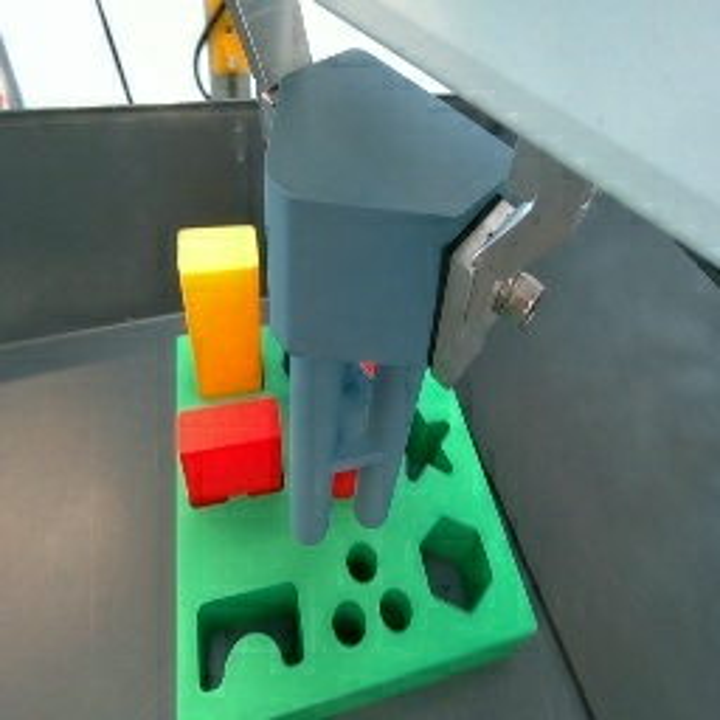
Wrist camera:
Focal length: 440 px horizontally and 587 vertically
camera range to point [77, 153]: 36.1 centimetres
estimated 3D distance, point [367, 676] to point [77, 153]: 37.4 centimetres
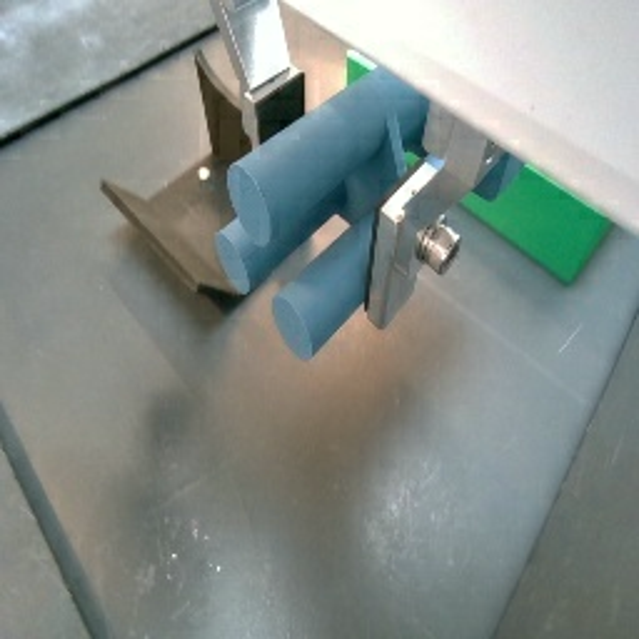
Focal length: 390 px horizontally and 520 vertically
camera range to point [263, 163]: 11.0 centimetres
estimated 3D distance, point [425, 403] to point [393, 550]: 6.9 centimetres
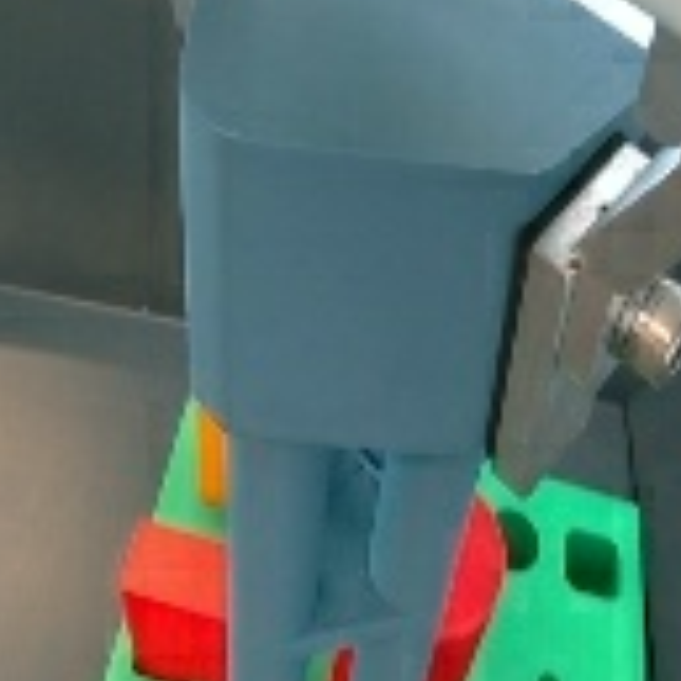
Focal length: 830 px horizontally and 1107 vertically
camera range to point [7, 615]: 39.6 centimetres
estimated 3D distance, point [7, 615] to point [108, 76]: 21.4 centimetres
